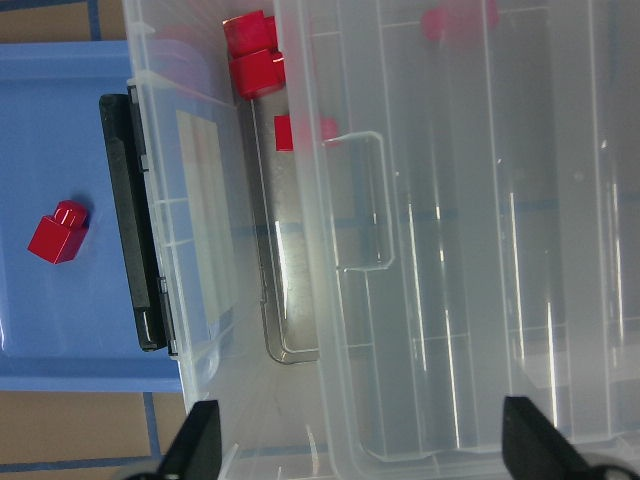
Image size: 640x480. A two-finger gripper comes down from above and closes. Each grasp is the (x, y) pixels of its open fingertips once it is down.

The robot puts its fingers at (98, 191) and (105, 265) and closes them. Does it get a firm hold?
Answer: No

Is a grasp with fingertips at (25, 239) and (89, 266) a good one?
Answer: Yes

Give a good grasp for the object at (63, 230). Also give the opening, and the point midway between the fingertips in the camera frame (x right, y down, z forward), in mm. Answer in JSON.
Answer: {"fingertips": [[25, 221], [103, 248]], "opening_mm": 82, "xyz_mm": [-257, -7, 461]}

